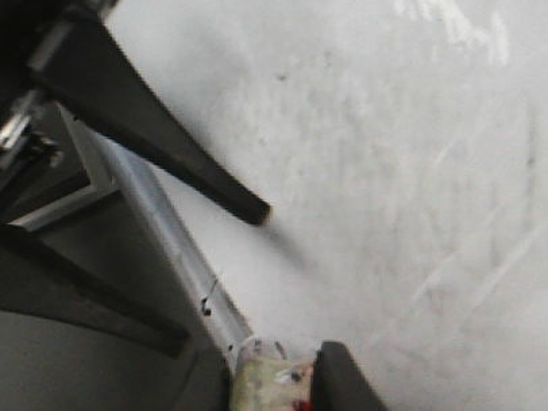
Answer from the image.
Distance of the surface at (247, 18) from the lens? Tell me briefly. The surface at (247, 18) sits about 28.7 cm away.
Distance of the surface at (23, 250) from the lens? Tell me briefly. The surface at (23, 250) sits about 16.7 cm away.
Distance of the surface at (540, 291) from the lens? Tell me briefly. The surface at (540, 291) sits about 20.2 cm away.
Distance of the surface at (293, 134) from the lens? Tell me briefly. The surface at (293, 134) sits about 26.7 cm away.
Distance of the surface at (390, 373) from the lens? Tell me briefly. The surface at (390, 373) sits about 23.6 cm away.
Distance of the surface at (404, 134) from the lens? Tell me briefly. The surface at (404, 134) sits about 23.3 cm away.
